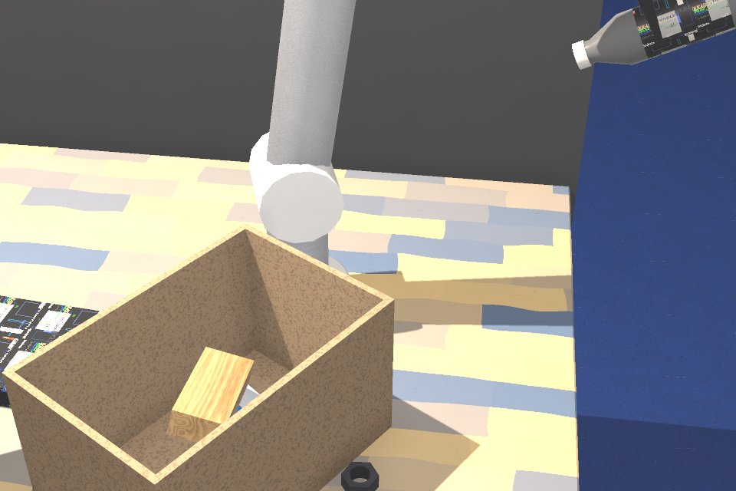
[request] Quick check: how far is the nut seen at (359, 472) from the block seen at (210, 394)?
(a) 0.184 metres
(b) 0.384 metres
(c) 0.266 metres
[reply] a
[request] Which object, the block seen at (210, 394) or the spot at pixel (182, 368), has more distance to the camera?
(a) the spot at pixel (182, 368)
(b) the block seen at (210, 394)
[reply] a
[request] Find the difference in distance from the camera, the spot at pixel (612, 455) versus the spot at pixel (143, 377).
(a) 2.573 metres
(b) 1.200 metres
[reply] b
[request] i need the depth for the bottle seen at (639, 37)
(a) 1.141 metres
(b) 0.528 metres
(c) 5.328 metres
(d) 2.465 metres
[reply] a
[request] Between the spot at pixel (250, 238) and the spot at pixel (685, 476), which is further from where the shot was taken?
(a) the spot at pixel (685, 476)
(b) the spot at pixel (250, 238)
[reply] a
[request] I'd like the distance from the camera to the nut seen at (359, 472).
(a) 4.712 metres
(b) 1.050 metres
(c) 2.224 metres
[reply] b
